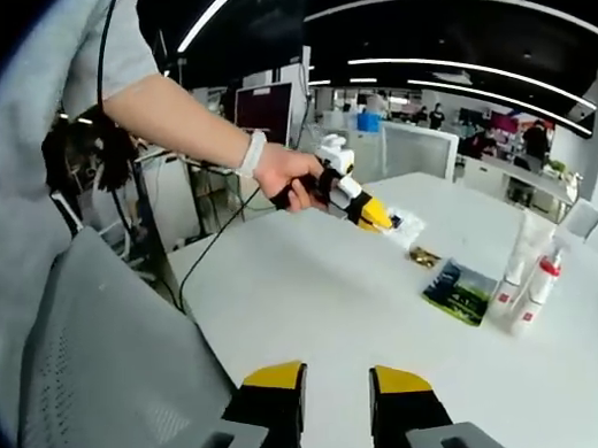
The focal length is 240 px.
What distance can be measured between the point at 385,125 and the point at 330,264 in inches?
40.39

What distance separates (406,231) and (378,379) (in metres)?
0.28

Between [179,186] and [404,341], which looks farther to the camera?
[179,186]

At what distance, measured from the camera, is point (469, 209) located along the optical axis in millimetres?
688

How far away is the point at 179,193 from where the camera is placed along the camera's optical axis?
5.611ft

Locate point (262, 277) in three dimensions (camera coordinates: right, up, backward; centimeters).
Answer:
(-6.5, -9.3, -42.0)

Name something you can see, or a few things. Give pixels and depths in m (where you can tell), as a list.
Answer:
- white table (317, 306): 0.352 m
- dark green flat packet (459, 291): 0.346 m
- small gold sachet (422, 259): 0.444 m
- red cap (549, 267)
- clear plastic bag (407, 232)

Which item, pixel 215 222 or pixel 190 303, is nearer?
pixel 190 303

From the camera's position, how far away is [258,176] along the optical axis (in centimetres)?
35.6

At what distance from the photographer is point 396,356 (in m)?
0.26

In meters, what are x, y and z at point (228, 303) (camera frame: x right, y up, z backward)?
(-0.116, -0.124, -0.363)

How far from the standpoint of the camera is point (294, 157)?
13.89 inches

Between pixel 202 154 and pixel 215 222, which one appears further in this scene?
pixel 215 222

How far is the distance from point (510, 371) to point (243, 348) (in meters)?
0.38

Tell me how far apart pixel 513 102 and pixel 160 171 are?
612.9 cm

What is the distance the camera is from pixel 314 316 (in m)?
0.33

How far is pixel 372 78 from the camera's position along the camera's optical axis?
15.113 feet

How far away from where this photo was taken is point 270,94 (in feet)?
2.47
